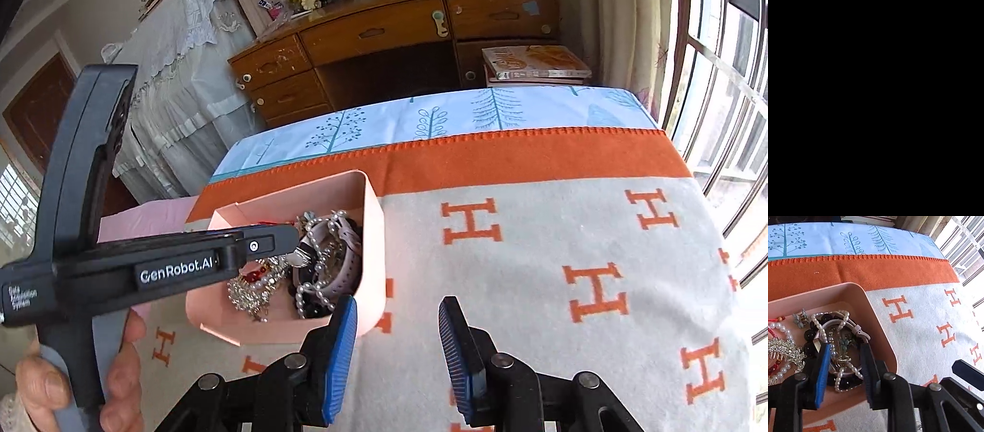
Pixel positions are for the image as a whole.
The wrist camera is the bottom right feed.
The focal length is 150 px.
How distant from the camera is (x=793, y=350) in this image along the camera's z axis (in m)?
0.15

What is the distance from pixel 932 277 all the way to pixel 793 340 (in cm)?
30.3

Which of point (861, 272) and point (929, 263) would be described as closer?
point (861, 272)

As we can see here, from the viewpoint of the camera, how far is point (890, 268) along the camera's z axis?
0.27m

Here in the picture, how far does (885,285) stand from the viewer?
25.3 cm

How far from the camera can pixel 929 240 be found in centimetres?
40.5

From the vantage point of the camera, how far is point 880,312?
0.750ft

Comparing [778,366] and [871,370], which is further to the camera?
[778,366]

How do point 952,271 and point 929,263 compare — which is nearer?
point 929,263

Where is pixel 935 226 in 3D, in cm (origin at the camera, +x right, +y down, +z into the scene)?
(26.0, -37.3, 48.9)

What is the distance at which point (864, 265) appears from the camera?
0.25 metres

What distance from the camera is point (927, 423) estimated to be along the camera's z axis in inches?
2.27

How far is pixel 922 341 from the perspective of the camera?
0.24 m

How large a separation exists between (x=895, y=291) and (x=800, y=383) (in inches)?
8.63

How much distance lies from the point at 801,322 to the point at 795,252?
133 millimetres

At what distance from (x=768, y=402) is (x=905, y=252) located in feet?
1.16

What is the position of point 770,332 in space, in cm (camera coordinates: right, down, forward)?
(-11.8, 1.3, 14.4)
